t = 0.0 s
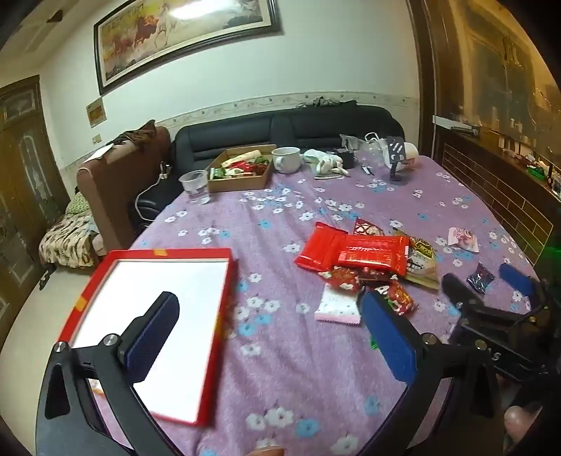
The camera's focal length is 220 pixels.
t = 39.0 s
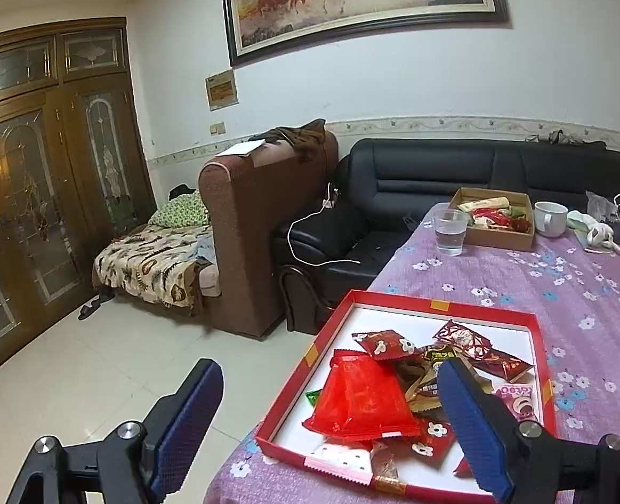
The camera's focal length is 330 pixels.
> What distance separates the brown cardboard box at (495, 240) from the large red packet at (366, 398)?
It's about 486 mm.
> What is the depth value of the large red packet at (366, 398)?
Somewhere near 251 mm.
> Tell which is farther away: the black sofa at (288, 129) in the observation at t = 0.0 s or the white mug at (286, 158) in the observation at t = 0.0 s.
Looks like the black sofa.
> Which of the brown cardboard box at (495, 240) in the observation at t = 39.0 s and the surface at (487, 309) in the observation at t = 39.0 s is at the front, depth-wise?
Should be the surface at (487, 309) in the observation at t = 39.0 s.
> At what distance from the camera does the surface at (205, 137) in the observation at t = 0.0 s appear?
Maybe 1511 mm.
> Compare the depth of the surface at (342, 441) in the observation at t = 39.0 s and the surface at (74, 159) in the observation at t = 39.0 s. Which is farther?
That would be the surface at (74, 159) in the observation at t = 39.0 s.
